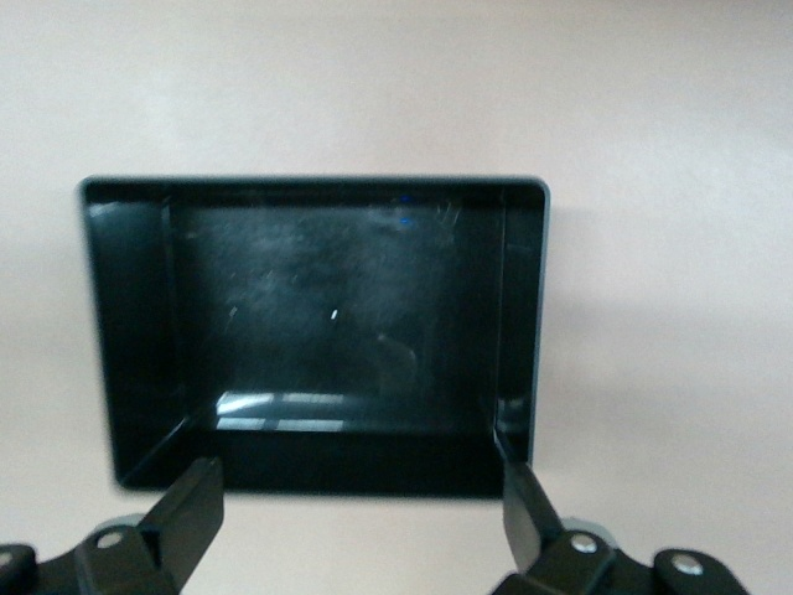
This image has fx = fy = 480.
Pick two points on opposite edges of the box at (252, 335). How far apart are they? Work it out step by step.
Physical size ~ 33.6 cm
Edge pixels: (99, 334), (538, 338)
Size in the image = sqrt((538 - 99)**2 + (338 - 334)**2) = 439 px
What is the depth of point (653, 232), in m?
0.425
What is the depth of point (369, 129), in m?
0.416
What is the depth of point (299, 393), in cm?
45.5
